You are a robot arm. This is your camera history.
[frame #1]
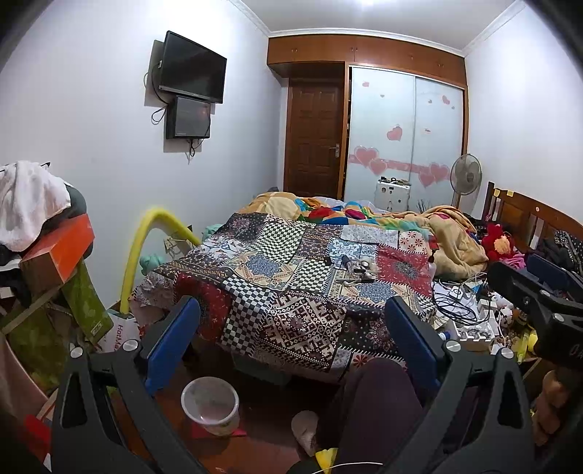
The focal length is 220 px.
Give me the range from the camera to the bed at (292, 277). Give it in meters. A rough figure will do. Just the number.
0.7
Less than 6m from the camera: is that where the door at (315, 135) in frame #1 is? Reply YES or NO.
YES
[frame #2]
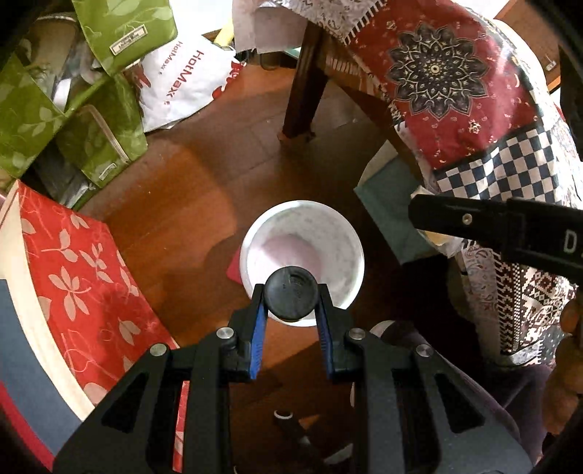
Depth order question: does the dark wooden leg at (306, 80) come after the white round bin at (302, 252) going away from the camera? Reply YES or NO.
NO
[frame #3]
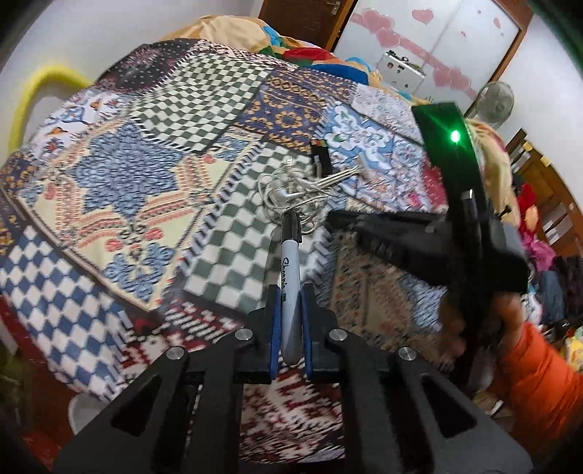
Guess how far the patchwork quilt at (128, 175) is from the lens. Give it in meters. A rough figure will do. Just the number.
0.2
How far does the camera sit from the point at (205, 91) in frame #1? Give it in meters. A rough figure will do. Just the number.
1.3
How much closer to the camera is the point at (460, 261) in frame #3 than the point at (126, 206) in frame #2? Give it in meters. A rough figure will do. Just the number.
0.4
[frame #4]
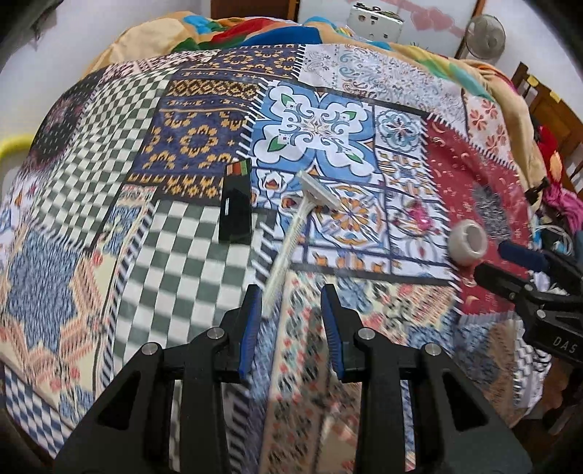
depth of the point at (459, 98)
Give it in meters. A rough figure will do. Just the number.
0.2
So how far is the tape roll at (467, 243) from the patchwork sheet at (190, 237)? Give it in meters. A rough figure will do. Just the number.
0.2
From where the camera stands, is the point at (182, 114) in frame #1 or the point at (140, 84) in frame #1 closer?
point at (140, 84) in frame #1
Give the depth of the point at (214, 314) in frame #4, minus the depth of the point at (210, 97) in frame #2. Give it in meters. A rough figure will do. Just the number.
-0.4
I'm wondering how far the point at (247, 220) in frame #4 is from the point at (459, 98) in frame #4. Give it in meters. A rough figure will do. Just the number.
0.4
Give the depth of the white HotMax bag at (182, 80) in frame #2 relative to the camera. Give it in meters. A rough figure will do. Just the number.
0.4
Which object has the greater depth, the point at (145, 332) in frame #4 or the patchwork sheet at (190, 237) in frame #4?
patchwork sheet at (190, 237) in frame #4
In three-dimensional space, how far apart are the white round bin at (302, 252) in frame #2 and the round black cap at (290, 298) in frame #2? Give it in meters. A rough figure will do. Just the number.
0.4
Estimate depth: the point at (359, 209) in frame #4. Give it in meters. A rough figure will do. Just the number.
0.2
